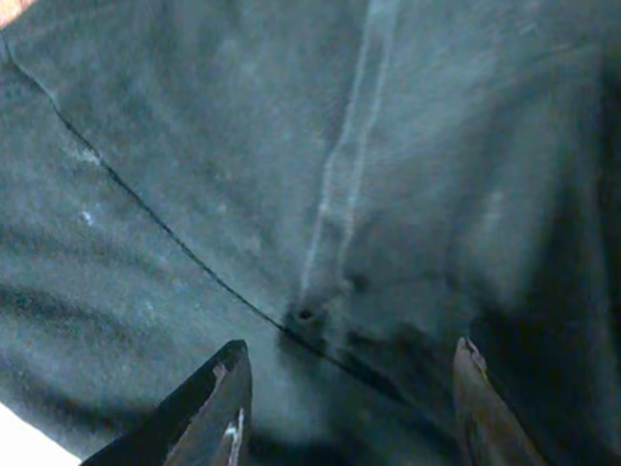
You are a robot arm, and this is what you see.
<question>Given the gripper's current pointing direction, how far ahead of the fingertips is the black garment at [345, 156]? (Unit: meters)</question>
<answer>0.040</answer>
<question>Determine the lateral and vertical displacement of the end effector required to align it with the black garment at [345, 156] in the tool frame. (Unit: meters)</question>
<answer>0.001 left, then 0.034 up</answer>
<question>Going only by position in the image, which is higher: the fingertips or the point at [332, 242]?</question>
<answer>the point at [332, 242]</answer>
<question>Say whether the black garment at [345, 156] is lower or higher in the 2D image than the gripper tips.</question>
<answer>higher</answer>
